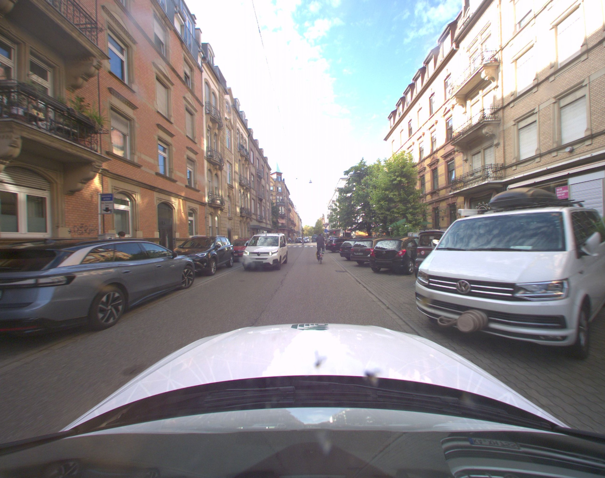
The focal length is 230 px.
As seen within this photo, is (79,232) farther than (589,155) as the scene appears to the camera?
No

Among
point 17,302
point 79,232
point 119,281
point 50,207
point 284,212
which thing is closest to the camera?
point 17,302

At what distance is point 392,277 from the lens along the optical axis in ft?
27.6

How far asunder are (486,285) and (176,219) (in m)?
14.8

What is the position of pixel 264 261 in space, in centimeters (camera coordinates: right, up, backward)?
(-193, -106, -1039)

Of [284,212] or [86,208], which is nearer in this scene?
[86,208]

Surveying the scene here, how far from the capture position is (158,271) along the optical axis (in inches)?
212

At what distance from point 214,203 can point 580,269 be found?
19877 mm

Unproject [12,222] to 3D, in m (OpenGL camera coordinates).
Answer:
(-7.97, 0.41, -6.14)

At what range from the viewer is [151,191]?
1151 cm

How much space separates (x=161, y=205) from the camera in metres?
12.8

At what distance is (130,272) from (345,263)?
35.3ft

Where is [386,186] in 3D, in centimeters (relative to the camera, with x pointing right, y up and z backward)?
(735, 465, -2081)

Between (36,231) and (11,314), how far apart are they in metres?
6.05

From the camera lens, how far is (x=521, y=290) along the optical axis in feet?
8.86

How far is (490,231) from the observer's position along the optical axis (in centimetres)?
552

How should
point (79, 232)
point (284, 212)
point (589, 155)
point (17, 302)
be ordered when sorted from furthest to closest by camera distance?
1. point (284, 212)
2. point (589, 155)
3. point (79, 232)
4. point (17, 302)

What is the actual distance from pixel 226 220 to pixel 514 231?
20439 millimetres

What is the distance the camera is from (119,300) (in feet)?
13.7

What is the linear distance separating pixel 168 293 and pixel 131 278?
77.2 inches

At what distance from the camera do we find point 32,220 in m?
6.79

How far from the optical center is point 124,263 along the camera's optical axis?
173 inches

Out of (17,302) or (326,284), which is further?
(326,284)
